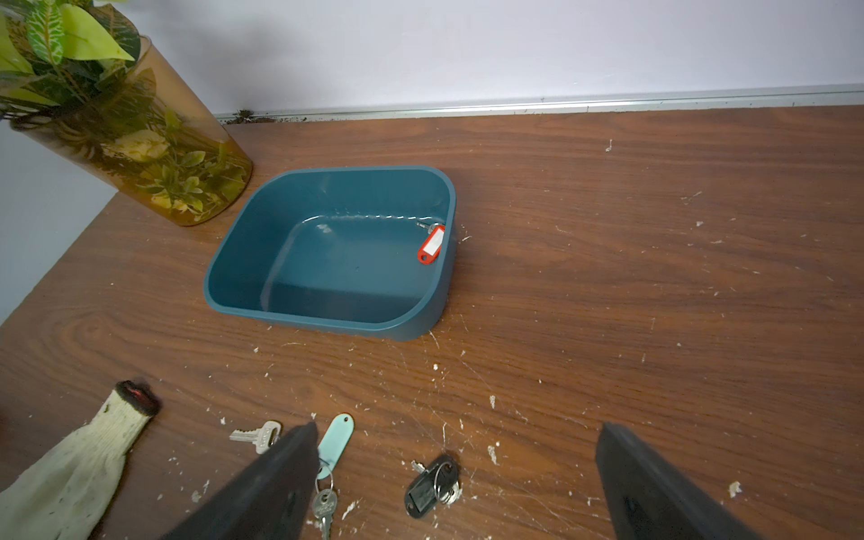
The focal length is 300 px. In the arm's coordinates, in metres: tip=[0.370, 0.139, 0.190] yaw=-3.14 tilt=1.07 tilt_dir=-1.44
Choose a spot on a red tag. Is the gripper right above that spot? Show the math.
Red tag: pixel (427, 254)
Spot straight below the gripper: (493, 470)
Offset right in the picture ~ -0.055 m
Offset up in the picture ~ 0.191 m
Picture right, in the arm's axes = (cos(yaw), sin(yaw)) = (cos(-3.14), sin(-3.14)) = (-1.000, -0.002)
Picture up, in the arm's axes = (-sin(yaw), cos(yaw)) = (0.002, -1.000)
Move = offset right * picture right + offset up * picture up = -0.055 * (-1.000, -0.002) + 0.191 * (0.002, -1.000) = (0.055, -0.191) m
Goal = tip + move = (0.370, 0.139) + (0.055, -0.191) = (0.425, -0.052) m
Length of the move = sqrt(0.055**2 + (-0.191)**2) = 0.199 m
Lined up (within 0.02 m)? 0.199 >= 0.02, so no
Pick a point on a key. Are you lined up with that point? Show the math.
Key: pixel (265, 435)
Spot straight below the gripper: (493, 470)
Offset right in the picture ~ -0.215 m
Offset up in the picture ~ 0.025 m
Picture right, in the arm's axes = (cos(yaw), sin(yaw)) = (cos(-3.14), sin(-3.14)) = (-1.000, -0.002)
Picture up, in the arm's axes = (-sin(yaw), cos(yaw)) = (0.002, -1.000)
Move = offset right * picture right + offset up * picture up = -0.215 * (-1.000, -0.002) + 0.025 * (0.002, -1.000) = (0.215, -0.025) m
Goal = tip + move = (0.370, 0.139) + (0.215, -0.025) = (0.585, 0.114) m
Length of the move = sqrt(0.215**2 + (-0.025)**2) = 0.216 m
Lined up (within 0.02 m)? 0.216 >= 0.02, so no
